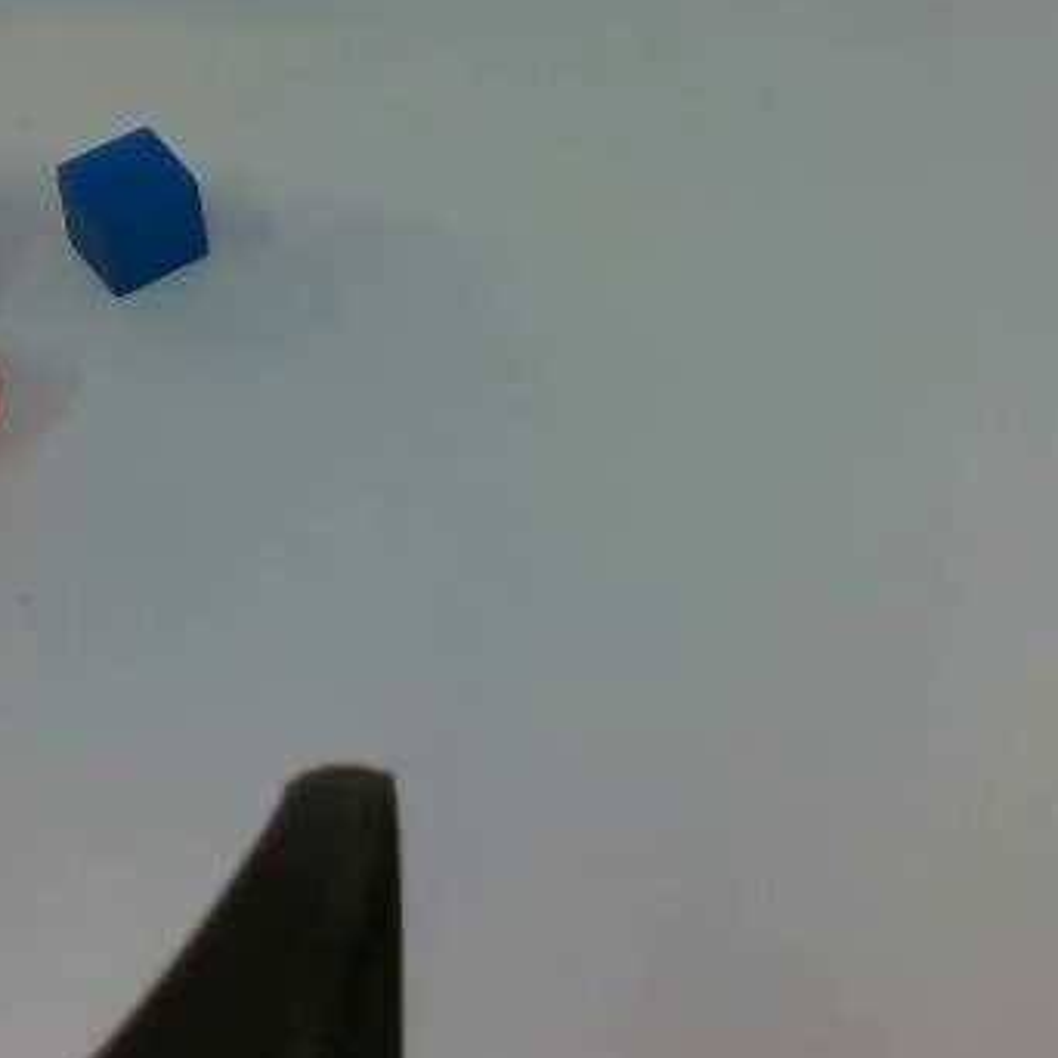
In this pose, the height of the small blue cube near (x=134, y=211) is 1.2 inches.
